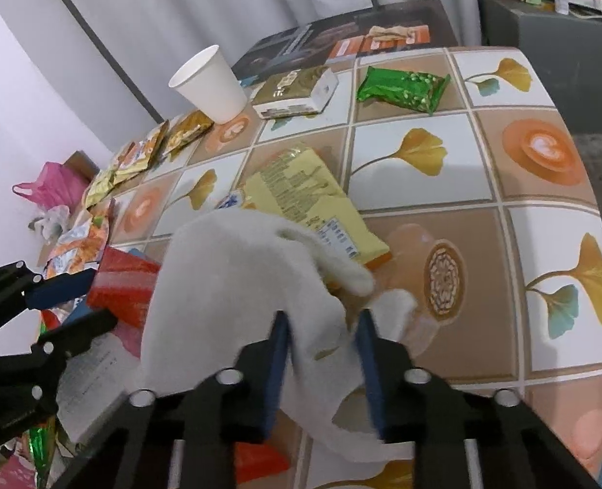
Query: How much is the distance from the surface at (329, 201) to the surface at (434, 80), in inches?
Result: Roughly 5.7in.
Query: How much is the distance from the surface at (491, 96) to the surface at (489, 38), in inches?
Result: Roughly 30.5in.
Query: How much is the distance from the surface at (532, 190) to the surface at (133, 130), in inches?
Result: Roughly 53.6in.
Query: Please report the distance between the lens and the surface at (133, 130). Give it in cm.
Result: It's roughly 108.1cm from the lens.
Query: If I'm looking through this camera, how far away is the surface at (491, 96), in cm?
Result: The surface at (491, 96) sits about 18.5cm away.
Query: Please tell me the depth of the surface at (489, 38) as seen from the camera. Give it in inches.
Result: 23.9in, roughly.
